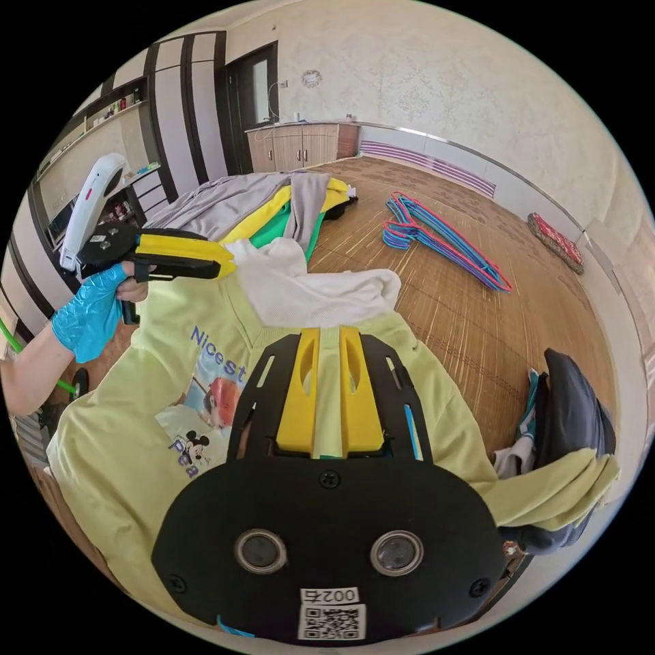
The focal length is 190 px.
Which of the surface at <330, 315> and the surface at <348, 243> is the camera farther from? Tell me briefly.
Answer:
The more distant is the surface at <348, 243>.
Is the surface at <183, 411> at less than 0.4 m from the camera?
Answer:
Yep
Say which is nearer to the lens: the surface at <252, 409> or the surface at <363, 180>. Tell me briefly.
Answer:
The nearer one is the surface at <252, 409>.
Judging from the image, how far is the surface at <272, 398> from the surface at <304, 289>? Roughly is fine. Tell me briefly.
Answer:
Straight line: 0.22 m.
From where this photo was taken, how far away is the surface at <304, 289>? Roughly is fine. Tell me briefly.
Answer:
0.28 m.
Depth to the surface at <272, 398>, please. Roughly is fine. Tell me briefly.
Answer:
Its depth is about 0.07 m.
